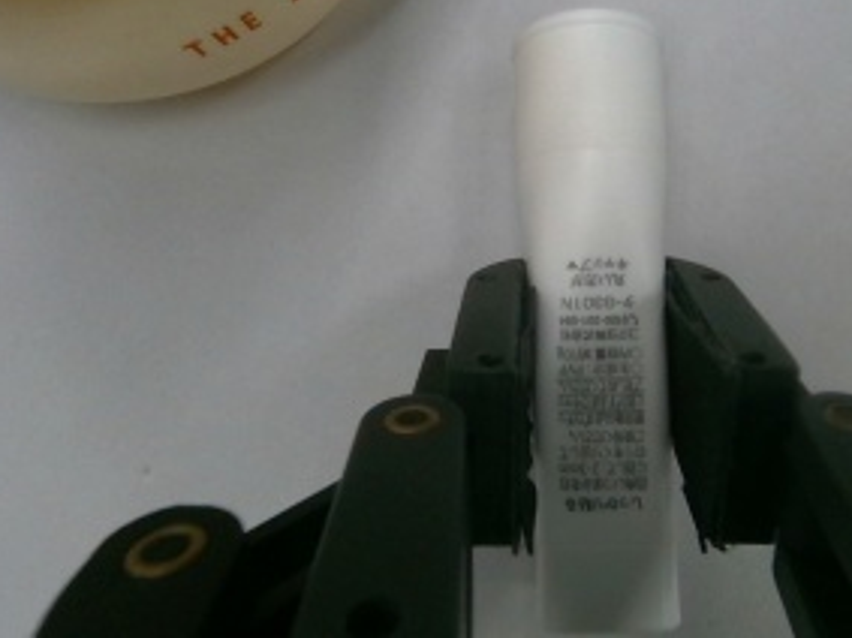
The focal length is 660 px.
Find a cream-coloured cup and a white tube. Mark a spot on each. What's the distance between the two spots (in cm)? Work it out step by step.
Cream-coloured cup: at (143, 28), depth ~ 9.2 cm
White tube: at (591, 103), depth ~ 9.0 cm
Gap in the image plane ~ 6.4 cm
Depth gap = 9.2 - 9.0 = 0.2 cm
Straight-line distance = sqrt(gap in the image plane**2 + depth gap**2) = sqrt(6.4**2 + 0.2**2) = 6.4 cm
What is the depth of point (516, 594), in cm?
9.2
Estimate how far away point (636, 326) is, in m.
0.09
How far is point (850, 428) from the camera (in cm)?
6.6
